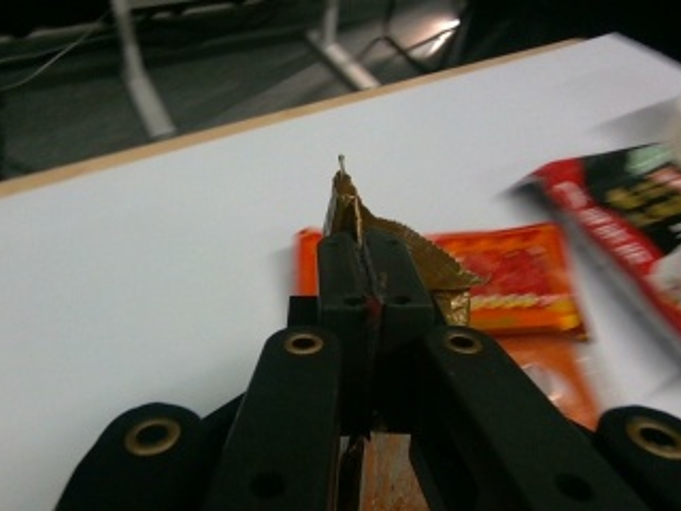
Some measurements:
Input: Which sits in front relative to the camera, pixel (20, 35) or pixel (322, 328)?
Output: Pixel (322, 328).
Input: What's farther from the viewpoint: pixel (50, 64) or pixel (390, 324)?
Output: Pixel (50, 64).
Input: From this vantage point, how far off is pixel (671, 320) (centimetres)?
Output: 28.9cm.
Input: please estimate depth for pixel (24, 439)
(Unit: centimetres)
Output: 22.0cm.
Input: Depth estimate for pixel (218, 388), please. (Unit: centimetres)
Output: 25.1cm.
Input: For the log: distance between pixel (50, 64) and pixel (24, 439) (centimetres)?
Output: 180.4cm.
